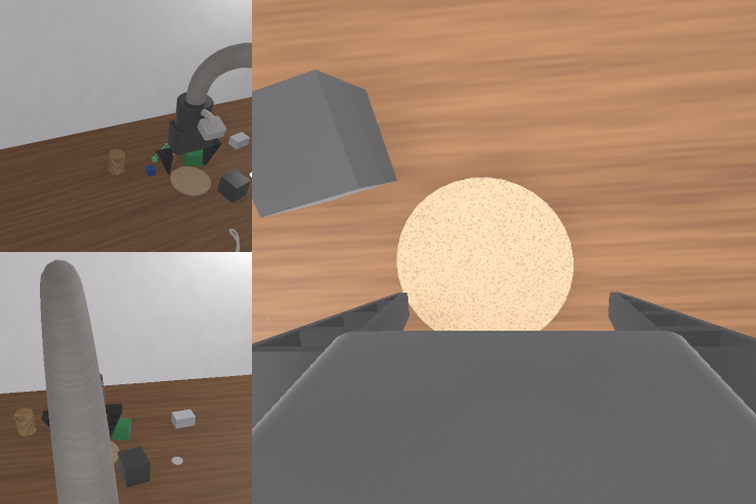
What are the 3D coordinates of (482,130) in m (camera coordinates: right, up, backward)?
(-0.011, 0.063, -0.188)

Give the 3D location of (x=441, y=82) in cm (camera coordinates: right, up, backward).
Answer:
(-3.2, 8.5, -18.3)

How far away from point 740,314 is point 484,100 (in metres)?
0.183

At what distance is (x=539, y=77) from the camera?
0.592ft

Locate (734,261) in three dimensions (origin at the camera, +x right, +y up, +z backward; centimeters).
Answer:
(12.5, -0.5, -19.9)

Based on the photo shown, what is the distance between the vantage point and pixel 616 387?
68mm

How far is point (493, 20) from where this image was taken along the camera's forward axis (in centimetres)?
17.5

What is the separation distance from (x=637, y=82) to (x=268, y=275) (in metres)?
0.229

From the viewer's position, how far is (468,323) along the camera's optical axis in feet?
0.697

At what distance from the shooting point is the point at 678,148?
18.5cm

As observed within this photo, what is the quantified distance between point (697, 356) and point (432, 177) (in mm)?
155

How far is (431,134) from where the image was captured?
0.190m

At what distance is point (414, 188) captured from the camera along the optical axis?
7.80 inches

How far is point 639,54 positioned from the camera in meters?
0.175

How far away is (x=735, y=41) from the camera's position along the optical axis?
17.2 cm

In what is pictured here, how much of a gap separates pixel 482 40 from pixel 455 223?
9.1 centimetres
